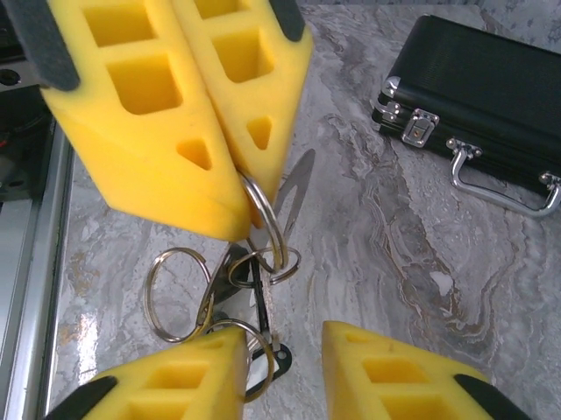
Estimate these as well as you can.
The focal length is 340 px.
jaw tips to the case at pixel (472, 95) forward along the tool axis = 0.293 meters
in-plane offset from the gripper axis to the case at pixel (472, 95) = Right by 0.194 meters, up by 0.030 meters
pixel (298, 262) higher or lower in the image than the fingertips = Higher
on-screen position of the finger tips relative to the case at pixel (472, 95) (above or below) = Below
